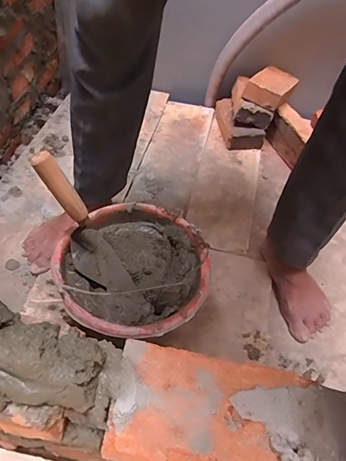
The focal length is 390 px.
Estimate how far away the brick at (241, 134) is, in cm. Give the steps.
Opposite edges: (216, 102), (262, 146)
Physical span ≈ 18.3 cm
Span in the image = √((262 - 216)² + (146 - 102)²) = 64 px
Depth = focal length × physical span / span in the image = 390 × 18.3 / 64 = 111.5 cm
